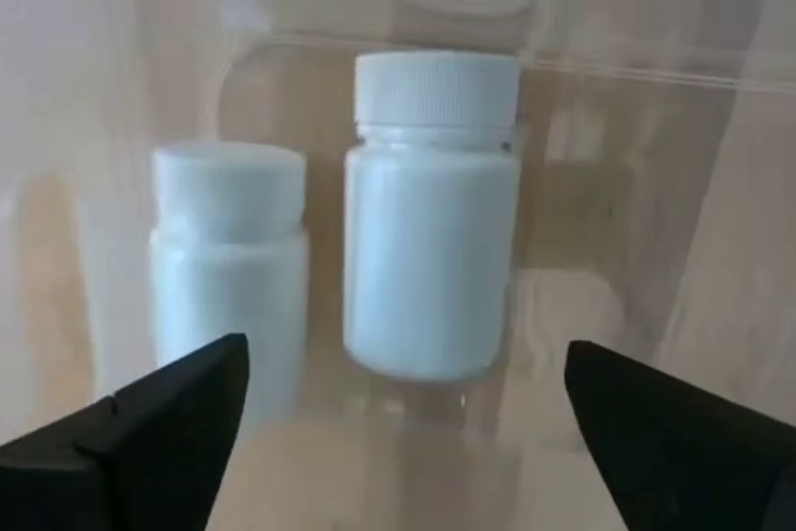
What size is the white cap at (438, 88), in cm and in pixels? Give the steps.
Physical span ≈ 3.3 cm
Edges: (355, 86), (516, 91)
Span in pixels = √((516 - 355)² + (91 - 86)²) = 161 px
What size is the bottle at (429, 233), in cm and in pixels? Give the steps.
Physical span ≈ 7.0 cm
Edges: (424, 379), (437, 53)
Span in pixels = √((437 - 424)² + (379 - 53)²) = 326 px
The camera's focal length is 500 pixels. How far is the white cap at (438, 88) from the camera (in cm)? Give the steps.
Depth = focal length × physical span / span in pixels = 500 × 3.3 / 161 = 10.2 cm
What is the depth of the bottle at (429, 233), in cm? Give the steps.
Depth = focal length × physical span / span in pixels = 500 × 7.0 / 326 = 10.7 cm
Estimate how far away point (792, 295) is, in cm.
13.9
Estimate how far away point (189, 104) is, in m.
0.142
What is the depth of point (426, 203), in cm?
10.0
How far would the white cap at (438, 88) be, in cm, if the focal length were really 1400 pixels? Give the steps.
Depth = focal length × physical span / span in pixels = 1400 × 3.3 / 161 = 28.7 cm
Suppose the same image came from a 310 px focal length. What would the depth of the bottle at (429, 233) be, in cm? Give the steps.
Depth = focal length × physical span / span in pixels = 310 × 7.0 / 326 = 6.7 cm
